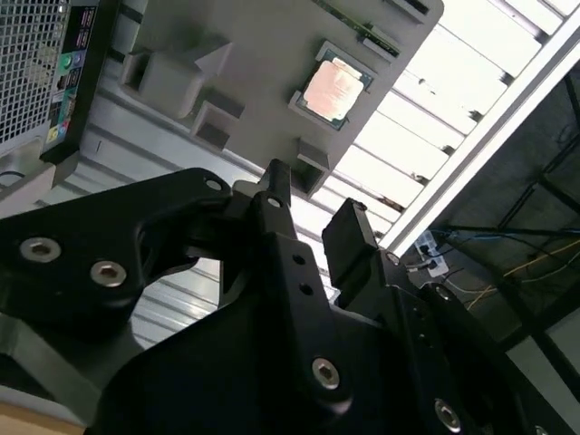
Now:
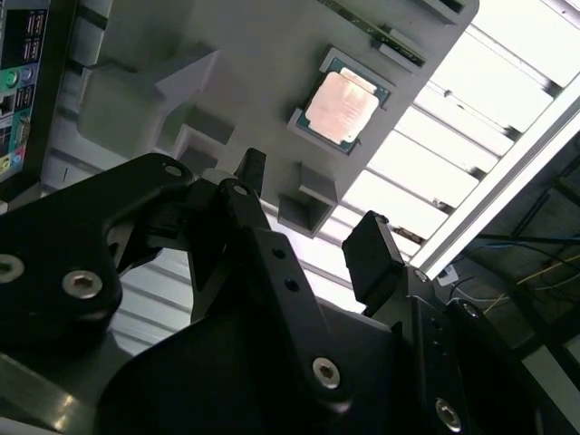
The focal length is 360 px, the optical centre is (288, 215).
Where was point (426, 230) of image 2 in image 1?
[405, 200]
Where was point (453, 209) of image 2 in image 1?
[428, 181]
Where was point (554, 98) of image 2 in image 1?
[508, 86]
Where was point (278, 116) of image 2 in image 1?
[281, 97]
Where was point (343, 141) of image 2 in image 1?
[334, 119]
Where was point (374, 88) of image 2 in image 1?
[360, 74]
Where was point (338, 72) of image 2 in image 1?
[330, 61]
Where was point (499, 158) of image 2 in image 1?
[465, 136]
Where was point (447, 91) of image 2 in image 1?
[421, 80]
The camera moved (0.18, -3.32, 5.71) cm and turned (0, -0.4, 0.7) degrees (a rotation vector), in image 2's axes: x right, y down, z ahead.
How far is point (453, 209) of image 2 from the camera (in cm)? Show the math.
Same point in image 1: (428, 181)
Lens distortion: small
Corrected for the turn = (428, 181) rotated by (0, 0.4, -0.7) degrees = (430, 179)
Disparity in y = 179 − 209 = -30 px
Pixels from centre = 179 − 215 = -36 px
Depth = (focal length × move down − pixels from centre × move ahead) / disparity = (360 × (-3.32) − (-36) × 5.71) / (-30) = (-1195.2 − (-205.56)) / (-30) = -989.64 / (-30) = 33.0 cm
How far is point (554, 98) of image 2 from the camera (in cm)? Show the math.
Same point in image 1: (508, 86)
Lens distortion: small
Corrected for the turn = (508, 86) rotated by (0, 0.4, -0.7) degrees = (510, 83)
Disparity in x = 510 − 554 = -44 px
Pixels from centre = 510 − 288 = 222 px
Depth = (focal length × move right − pixels from centre × move ahead) / disparity = (360 × 0.18 − 222 × 5.71) / (-44) = (64.8 − 1267.62) / (-44) = -1202.82 / (-44) = 27.3 cm
